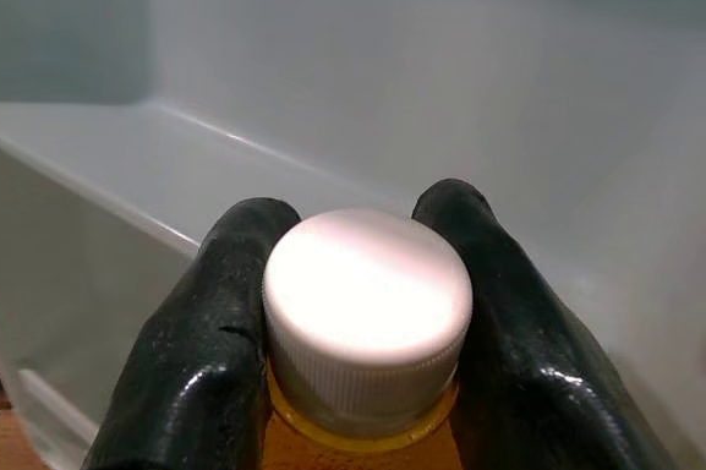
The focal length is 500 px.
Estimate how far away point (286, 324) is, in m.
0.06
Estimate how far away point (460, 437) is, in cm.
6.8
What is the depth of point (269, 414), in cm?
6.6
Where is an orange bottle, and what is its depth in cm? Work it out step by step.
Pixel: (364, 392)
Edge pixels: (271, 348), (459, 350)
Span in the image = √((459 - 271)² + (350 - 348)²) = 188 px
True span ≈ 2.4 cm
Distance from the camera = focal length × true span / span in the image = 500 × 2.4 / 188 = 6.4 cm
